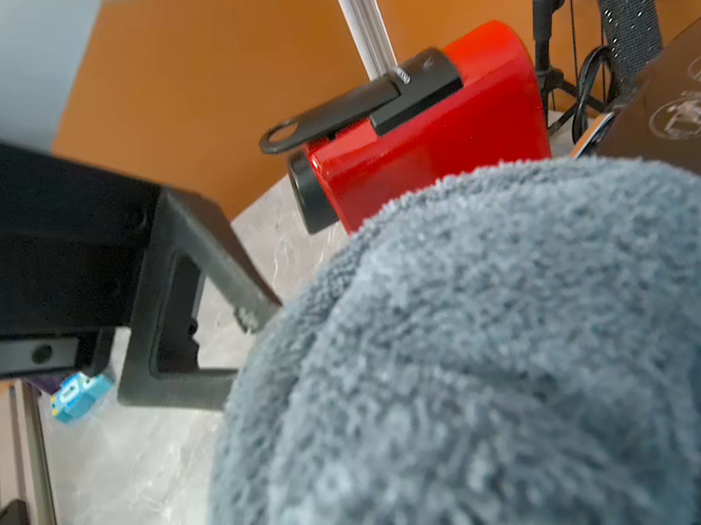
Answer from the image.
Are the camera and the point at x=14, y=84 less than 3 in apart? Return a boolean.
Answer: False
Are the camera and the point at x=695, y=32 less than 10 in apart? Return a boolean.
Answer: True
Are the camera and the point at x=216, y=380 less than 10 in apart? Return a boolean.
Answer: True
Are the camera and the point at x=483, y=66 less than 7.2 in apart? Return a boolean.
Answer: False
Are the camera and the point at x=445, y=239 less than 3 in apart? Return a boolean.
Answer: True
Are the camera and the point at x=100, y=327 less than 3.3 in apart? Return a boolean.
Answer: False
